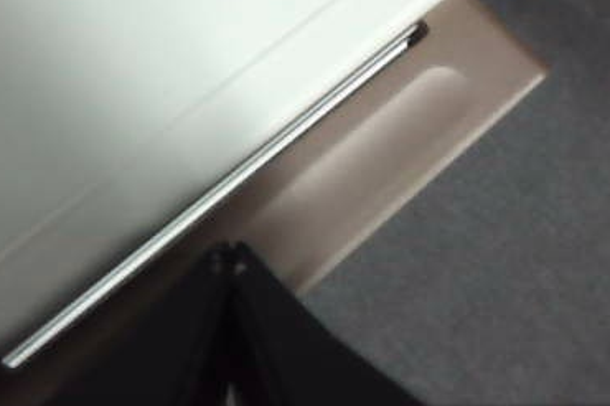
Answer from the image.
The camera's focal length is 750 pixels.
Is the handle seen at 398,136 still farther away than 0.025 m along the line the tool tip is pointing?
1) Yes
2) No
1
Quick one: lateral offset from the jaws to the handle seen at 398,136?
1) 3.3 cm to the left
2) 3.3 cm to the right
2
